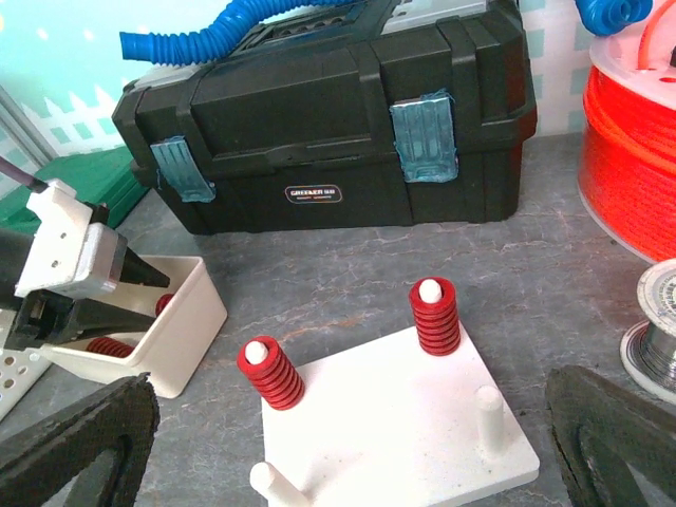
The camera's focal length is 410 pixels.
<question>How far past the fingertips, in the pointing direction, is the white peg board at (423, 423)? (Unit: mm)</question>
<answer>112 mm</answer>
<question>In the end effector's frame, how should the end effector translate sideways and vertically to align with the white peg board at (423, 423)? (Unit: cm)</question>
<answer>right by 5.2 cm, then down by 14.0 cm</answer>
